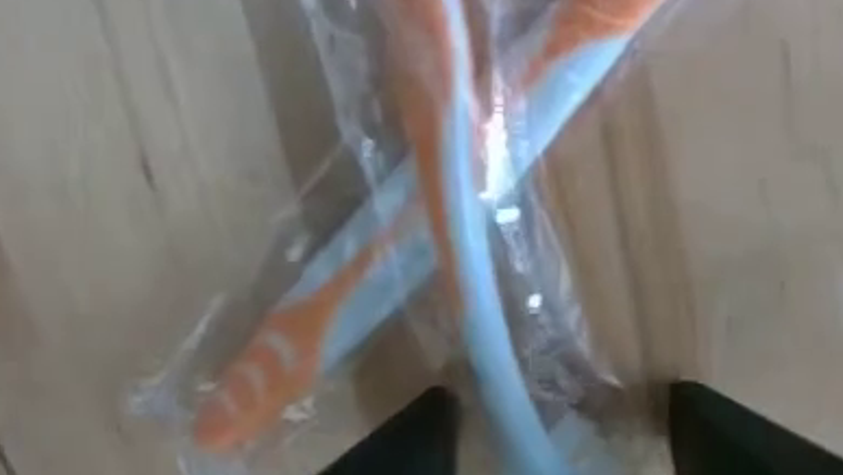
Distance from the fingertips to the toothbrush at (375, 262): 3.8 cm.
